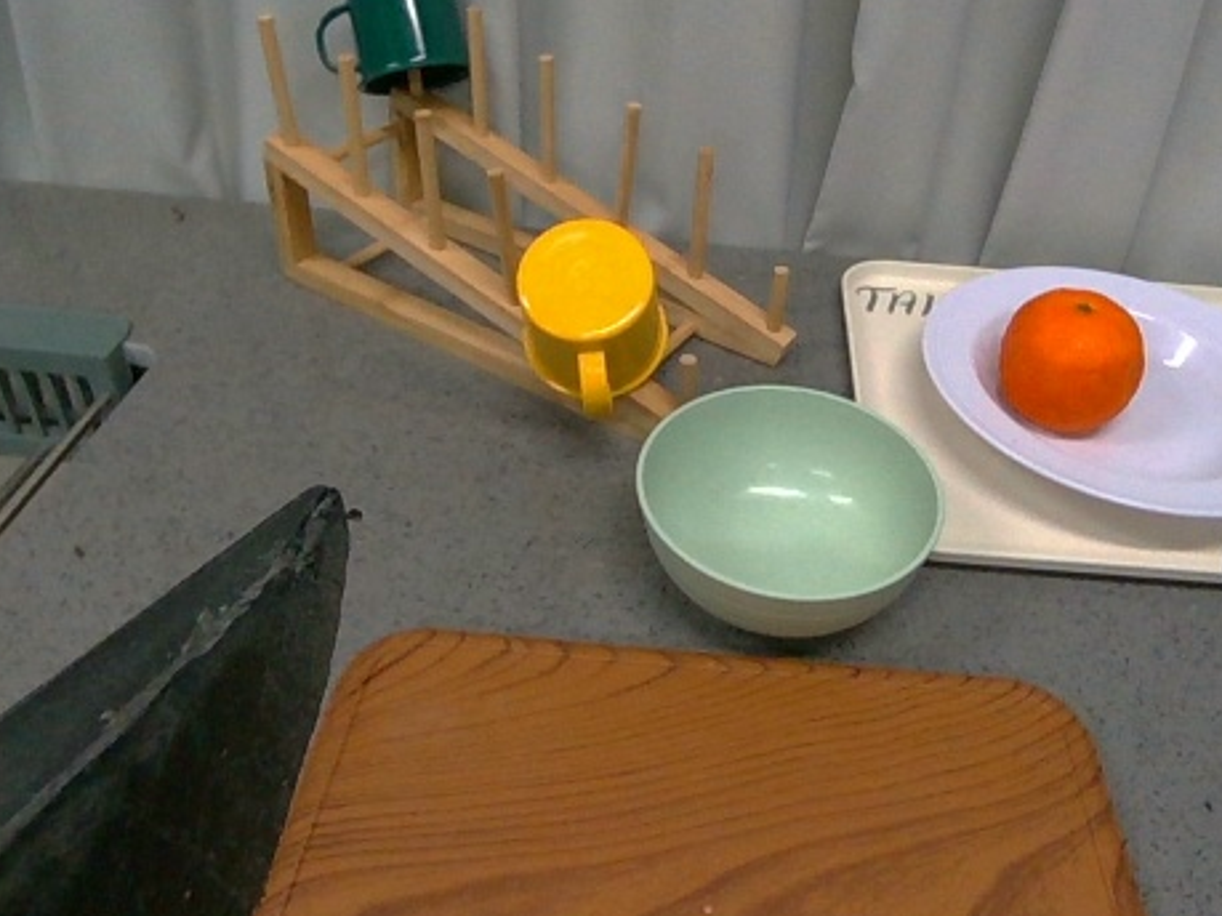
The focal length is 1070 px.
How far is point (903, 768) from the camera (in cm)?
40.9
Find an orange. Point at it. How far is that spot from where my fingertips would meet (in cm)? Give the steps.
Where the fingertips would meet: pixel (788, 525), depth ≈ 10.2 cm
Orange: pixel (1068, 342), depth ≈ 55.9 cm
Ahead = object depth − fingertip depth = 55.9 − 10.2 = 45.7 cm
Right of the fingertips ≈ 19.4 cm
Down from the fingertips ≈ -1.3 cm
Total distance = √(ahead² + right² + down²) = √(45.7² + 19.4² + (-1.3)²) = 49.7 cm
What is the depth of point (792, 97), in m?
0.704
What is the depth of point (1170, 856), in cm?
38.9
